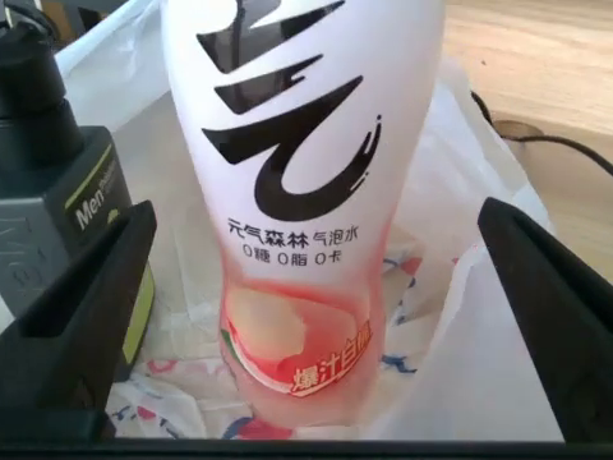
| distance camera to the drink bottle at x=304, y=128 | 8.8 cm |
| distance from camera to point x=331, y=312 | 13.2 cm |
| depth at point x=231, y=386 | 19.3 cm |
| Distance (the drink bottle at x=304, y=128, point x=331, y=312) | 6.5 cm |
